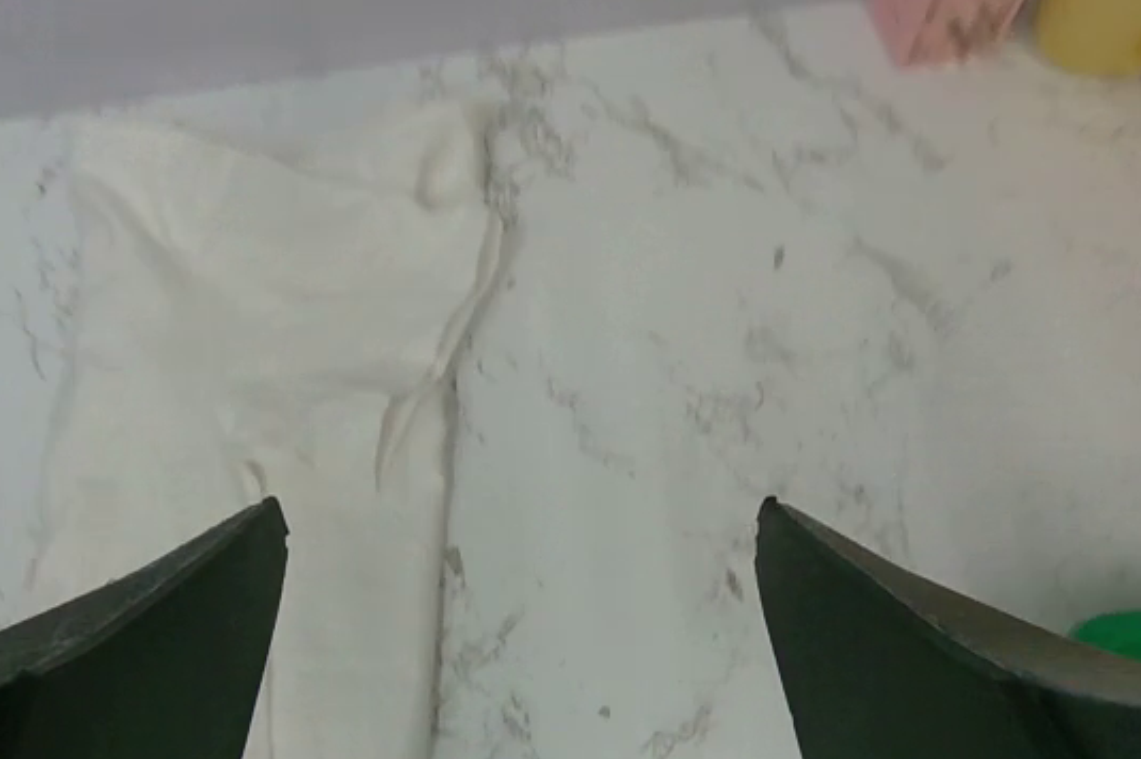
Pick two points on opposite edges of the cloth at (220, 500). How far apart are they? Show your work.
Physical size ≈ 19.5 cm
Opposite edges: (47, 484), (444, 521)
Size in the image = √((444 - 47)² + (521 - 484)²) = 399 px
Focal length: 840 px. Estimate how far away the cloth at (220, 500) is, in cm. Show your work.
Distance = focal length · physical size / size in the image = 840 · 19.5 / 399 = 41.1 cm
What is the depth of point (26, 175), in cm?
51.1
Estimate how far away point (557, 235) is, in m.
0.458
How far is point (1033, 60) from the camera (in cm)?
47.5
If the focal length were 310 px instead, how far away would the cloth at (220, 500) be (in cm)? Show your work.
Distance = focal length · physical size / size in the image = 310 · 19.5 / 399 = 15.2 cm
